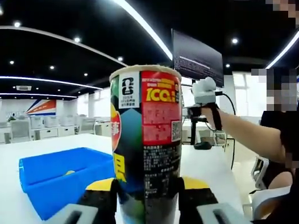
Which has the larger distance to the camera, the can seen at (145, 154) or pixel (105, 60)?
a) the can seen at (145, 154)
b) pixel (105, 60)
b)
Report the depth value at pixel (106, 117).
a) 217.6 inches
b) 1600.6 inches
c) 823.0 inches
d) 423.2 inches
a)
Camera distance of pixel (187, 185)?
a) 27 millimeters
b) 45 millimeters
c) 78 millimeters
c)
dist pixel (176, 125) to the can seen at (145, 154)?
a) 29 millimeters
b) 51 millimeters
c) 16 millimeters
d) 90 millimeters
a)
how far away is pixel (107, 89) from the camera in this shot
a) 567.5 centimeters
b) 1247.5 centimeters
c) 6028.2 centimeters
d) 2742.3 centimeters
a)
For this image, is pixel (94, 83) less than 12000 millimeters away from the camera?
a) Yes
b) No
a)
